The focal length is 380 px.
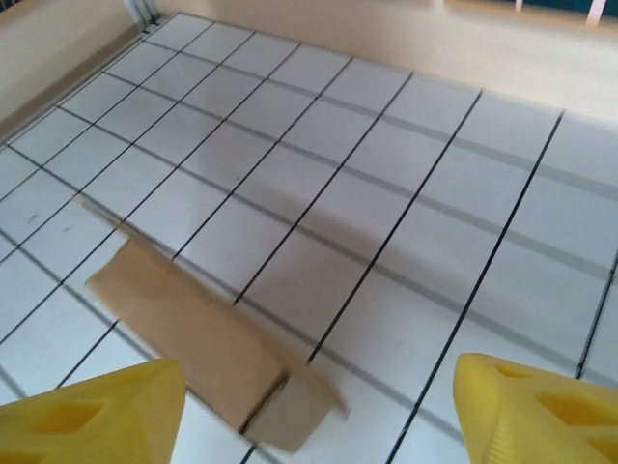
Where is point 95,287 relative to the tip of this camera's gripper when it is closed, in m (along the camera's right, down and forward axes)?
(-0.142, -0.001, 0.156)

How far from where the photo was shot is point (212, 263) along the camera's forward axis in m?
0.428

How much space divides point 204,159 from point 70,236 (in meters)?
0.195

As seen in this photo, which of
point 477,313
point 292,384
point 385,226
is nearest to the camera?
point 292,384

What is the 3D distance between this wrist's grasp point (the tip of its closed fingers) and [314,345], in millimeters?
278

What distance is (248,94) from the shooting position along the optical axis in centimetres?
57.9

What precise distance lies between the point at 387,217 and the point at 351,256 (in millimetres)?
64

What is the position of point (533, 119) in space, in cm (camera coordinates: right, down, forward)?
(27.8, -14.4, 46.7)

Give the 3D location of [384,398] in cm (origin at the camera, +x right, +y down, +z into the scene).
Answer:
(6.6, 14.0, 32.8)

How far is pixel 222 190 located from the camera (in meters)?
0.483

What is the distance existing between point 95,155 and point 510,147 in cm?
56.6

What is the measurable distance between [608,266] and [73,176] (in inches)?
25.84

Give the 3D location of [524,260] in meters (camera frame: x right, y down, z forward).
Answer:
(0.214, 0.024, 0.374)

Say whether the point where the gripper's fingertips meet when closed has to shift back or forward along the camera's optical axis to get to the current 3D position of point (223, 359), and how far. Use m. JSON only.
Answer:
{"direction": "forward", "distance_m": 0.117}

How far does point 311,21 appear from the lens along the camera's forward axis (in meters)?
0.582

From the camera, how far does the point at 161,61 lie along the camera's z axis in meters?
0.664

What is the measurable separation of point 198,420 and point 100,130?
0.468 metres

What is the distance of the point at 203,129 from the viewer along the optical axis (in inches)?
21.74

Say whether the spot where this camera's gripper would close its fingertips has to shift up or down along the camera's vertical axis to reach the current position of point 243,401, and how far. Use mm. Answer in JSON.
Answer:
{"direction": "down", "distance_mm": 52}

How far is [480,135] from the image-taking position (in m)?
0.467

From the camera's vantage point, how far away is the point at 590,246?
0.372 m

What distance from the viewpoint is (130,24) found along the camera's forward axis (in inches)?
30.81

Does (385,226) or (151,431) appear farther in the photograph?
(385,226)

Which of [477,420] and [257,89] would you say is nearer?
[477,420]

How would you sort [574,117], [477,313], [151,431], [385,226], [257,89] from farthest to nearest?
[257,89] > [574,117] > [385,226] > [477,313] > [151,431]

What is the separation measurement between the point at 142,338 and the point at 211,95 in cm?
46.3

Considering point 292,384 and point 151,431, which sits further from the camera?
point 292,384
